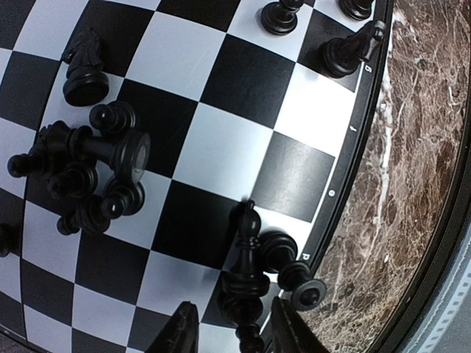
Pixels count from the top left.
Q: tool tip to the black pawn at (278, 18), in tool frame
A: Right 2 cm, then up 11 cm, then forward 4 cm
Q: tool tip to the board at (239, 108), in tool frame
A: Right 0 cm, then up 7 cm, then forward 4 cm
